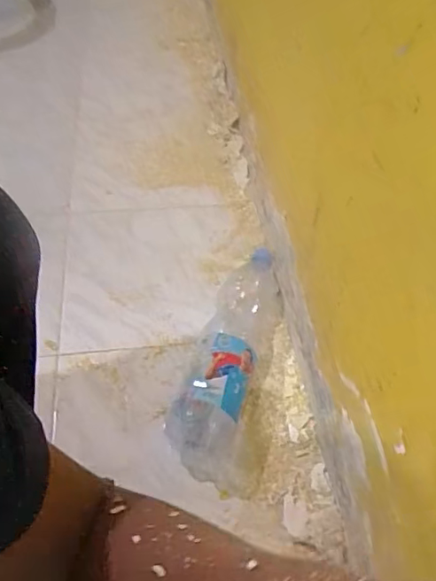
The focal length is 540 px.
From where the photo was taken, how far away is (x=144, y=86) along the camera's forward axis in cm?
140.3

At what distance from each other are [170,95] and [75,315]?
0.776 m

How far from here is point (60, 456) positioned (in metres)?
0.342

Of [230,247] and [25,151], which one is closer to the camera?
[230,247]

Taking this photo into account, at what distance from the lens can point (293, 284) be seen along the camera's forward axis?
773mm

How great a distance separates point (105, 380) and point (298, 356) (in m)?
0.275

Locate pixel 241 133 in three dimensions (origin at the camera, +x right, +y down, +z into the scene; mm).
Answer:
(49, -328, 1115)

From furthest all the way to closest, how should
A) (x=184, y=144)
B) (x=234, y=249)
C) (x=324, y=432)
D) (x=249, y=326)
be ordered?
(x=184, y=144) > (x=234, y=249) > (x=249, y=326) > (x=324, y=432)

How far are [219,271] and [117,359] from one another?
0.228 metres

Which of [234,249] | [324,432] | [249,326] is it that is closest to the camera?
[324,432]

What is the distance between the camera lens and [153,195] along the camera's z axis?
1013 millimetres

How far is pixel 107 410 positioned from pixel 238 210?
45.6cm

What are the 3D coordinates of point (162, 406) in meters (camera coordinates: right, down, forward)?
(-0.075, 0.157, 0.738)

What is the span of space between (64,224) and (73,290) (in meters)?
0.160

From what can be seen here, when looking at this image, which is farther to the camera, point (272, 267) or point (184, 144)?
point (184, 144)

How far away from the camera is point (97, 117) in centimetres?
118.5

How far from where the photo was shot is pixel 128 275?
2.895ft

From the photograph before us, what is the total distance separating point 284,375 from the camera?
0.776m

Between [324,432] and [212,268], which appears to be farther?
[212,268]

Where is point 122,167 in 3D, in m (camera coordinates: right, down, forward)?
(-0.195, -0.251, 1.091)

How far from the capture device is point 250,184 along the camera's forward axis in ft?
3.347

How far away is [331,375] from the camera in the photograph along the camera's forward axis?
2.057ft

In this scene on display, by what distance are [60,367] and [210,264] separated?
11.64 inches
